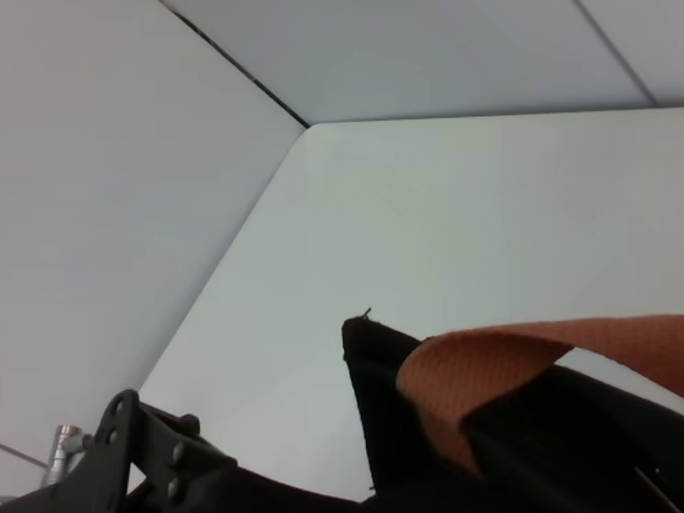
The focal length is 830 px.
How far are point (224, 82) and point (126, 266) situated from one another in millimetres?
198

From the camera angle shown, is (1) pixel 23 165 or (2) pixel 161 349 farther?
(2) pixel 161 349

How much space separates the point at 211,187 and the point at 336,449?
35.4 centimetres

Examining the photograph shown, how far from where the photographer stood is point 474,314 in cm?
51.9

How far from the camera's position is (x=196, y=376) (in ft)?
2.373

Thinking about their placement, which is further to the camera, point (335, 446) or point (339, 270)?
point (339, 270)

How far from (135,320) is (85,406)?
0.291ft

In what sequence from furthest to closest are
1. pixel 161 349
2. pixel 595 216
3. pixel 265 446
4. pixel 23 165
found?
1. pixel 161 349
2. pixel 23 165
3. pixel 265 446
4. pixel 595 216

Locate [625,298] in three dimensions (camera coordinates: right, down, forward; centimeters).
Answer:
(15.2, 2.2, 44.3)

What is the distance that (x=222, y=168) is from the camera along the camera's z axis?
32.09 inches

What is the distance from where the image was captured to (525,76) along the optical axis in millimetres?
553

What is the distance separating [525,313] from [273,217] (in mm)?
351

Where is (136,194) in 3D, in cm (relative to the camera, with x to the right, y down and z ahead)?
(-19.0, -5.8, 77.2)

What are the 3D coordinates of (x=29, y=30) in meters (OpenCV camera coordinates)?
(-0.259, -0.188, 0.698)

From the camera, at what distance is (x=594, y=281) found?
46.5 centimetres

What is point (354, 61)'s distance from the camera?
0.664 meters

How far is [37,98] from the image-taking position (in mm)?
711

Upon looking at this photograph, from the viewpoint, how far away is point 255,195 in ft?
2.751

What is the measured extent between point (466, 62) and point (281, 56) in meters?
0.210

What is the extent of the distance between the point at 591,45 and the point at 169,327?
49.0cm

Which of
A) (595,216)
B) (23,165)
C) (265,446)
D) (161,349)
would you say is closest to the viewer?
(595,216)

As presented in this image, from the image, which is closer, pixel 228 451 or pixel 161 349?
pixel 228 451

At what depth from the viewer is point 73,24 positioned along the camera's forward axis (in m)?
0.717
